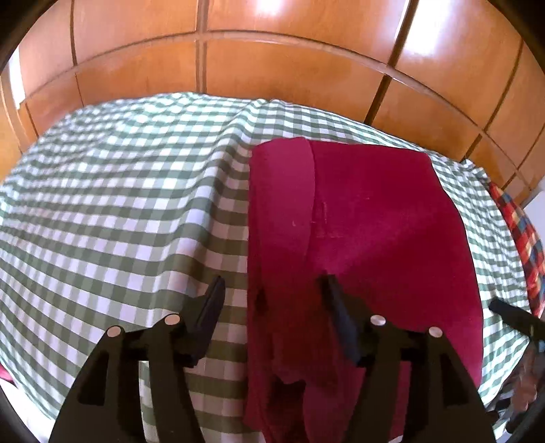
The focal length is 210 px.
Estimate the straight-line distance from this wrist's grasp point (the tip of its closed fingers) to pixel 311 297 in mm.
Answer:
27

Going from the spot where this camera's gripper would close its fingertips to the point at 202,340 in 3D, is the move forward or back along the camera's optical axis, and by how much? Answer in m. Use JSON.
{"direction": "back", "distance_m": 0.060}

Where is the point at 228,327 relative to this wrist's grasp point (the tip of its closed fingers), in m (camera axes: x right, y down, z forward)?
(-0.032, 0.037, 0.007)

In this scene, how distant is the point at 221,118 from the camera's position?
28.5cm

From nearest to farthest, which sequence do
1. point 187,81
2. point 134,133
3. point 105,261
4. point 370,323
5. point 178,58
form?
point 370,323 → point 105,261 → point 134,133 → point 178,58 → point 187,81

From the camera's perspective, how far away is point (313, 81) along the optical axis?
346 millimetres

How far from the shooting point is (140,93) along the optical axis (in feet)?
1.121

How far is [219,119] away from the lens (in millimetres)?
283

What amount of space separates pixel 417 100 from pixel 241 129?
41.7 centimetres

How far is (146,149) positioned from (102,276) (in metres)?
0.182

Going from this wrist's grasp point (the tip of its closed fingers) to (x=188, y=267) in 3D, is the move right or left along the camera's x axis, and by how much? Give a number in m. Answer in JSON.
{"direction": "left", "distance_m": 0.060}

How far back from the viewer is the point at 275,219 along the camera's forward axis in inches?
5.97

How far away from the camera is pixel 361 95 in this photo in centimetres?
35.6

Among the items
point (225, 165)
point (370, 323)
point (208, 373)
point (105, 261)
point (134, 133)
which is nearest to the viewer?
point (370, 323)

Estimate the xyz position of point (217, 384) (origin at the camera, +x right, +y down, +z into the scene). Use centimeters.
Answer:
(-3.7, 10.7, 11.0)

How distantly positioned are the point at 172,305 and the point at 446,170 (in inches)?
21.11

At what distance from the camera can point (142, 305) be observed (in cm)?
13.4

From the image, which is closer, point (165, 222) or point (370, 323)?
point (370, 323)

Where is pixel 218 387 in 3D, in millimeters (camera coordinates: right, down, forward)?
(-37, 109, 109)

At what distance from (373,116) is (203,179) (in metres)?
0.419

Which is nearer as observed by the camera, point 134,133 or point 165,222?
point 165,222

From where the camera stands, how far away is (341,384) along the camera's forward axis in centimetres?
9.0

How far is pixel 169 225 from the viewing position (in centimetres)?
17.9

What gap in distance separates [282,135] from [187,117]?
0.509 ft

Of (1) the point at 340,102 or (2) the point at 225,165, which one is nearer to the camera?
(2) the point at 225,165

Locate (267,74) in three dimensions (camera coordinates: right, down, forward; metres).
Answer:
(-0.009, -0.309, 0.339)

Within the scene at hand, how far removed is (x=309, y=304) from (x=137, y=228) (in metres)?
0.169
